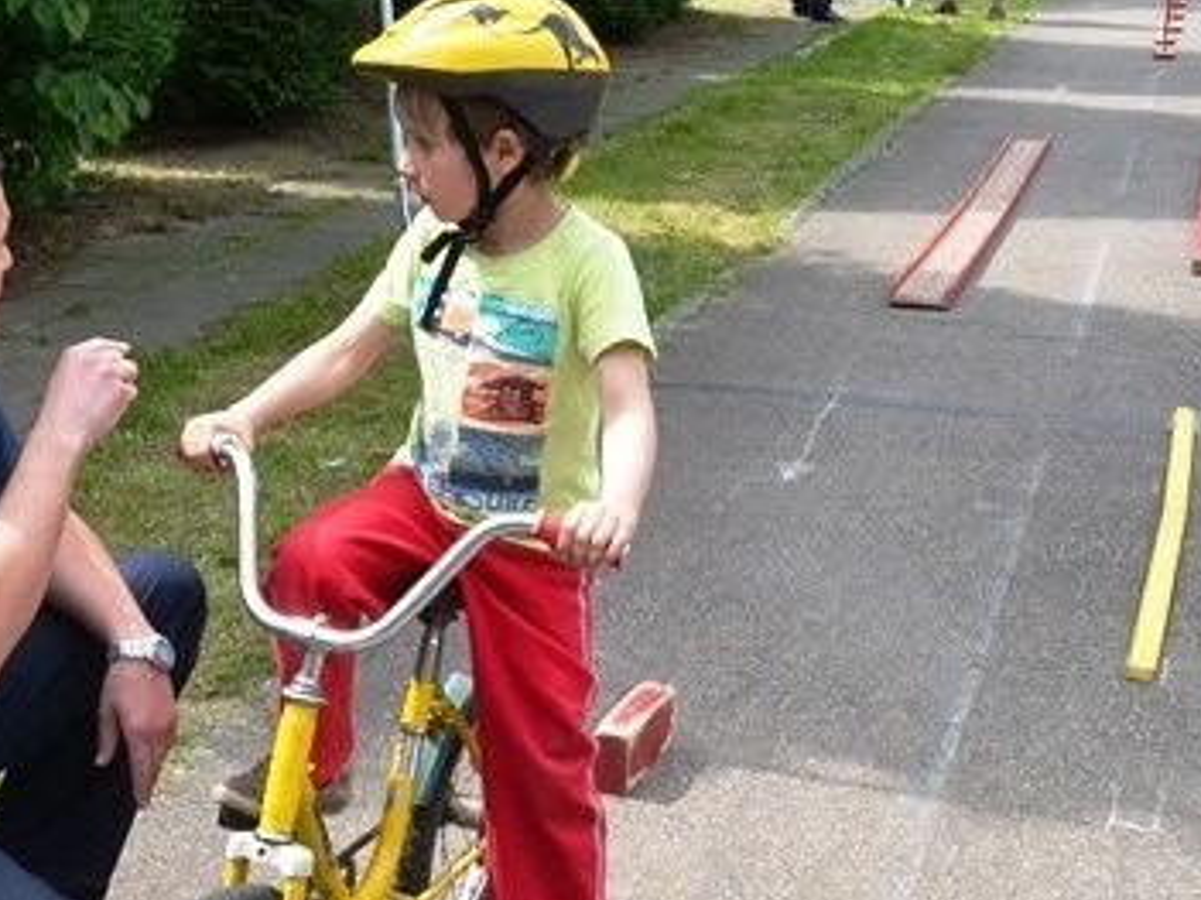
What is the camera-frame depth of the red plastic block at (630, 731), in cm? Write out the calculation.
Edge pixels: (676, 696), (595, 778)
Physical size across the line of sight ≈ 27.2 cm
Size in the image = sqrt((676 - 595)^2 + (778 - 696)^2) = 115 px
Focal length ≈ 2050 px
Distance = focal length * physical size / size in the image = 2050 * 27.2 / 115 = 484.9 cm
